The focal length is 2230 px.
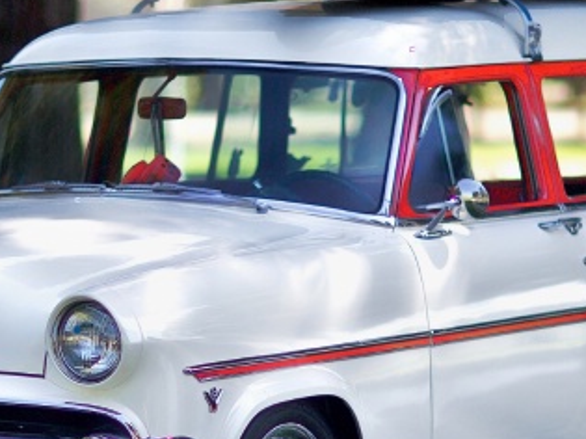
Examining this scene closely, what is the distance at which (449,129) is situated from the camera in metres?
7.19

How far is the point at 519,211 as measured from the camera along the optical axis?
24.0ft

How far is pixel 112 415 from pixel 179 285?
421 mm

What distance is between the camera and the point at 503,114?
8.02m

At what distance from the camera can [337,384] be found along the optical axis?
627 centimetres

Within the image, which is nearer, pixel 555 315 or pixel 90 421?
pixel 90 421

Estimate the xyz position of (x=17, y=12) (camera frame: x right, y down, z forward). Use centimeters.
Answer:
(-156, -118, 1261)

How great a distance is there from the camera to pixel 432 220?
22.4 feet

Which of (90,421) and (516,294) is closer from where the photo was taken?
(90,421)

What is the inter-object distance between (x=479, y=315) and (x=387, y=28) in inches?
38.9

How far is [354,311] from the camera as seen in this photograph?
639cm

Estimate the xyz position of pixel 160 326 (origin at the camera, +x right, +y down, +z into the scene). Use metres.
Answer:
(-0.34, 0.28, 5.72)

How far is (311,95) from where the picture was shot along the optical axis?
7.25 m

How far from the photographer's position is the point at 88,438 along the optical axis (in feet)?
18.4

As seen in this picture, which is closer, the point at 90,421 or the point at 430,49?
the point at 90,421

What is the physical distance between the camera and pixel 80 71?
7621 millimetres

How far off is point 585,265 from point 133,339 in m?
2.27

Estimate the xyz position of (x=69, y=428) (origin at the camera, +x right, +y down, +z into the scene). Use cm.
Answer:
(-58, 54, 576)

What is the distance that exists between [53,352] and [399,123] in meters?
1.69

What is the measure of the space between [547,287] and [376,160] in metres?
0.75

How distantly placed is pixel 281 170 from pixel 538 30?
1128 millimetres
